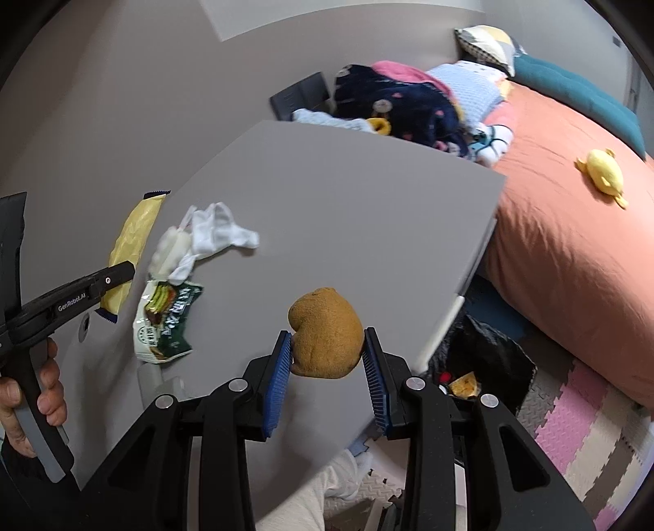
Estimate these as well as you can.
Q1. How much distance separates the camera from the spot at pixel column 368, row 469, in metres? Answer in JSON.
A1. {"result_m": 0.66}

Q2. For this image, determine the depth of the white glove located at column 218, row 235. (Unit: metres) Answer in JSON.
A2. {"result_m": 0.27}

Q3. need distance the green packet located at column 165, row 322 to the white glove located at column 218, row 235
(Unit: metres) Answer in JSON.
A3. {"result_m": 0.12}

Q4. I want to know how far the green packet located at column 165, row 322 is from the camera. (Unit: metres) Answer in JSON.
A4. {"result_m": 0.22}

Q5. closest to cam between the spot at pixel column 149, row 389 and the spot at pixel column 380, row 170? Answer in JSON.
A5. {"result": "spot at pixel column 149, row 389"}

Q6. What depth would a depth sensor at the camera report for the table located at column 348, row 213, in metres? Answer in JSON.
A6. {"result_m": 0.26}

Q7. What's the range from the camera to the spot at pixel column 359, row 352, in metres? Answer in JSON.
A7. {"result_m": 0.11}

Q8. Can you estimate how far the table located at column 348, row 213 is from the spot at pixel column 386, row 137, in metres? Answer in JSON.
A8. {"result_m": 0.15}

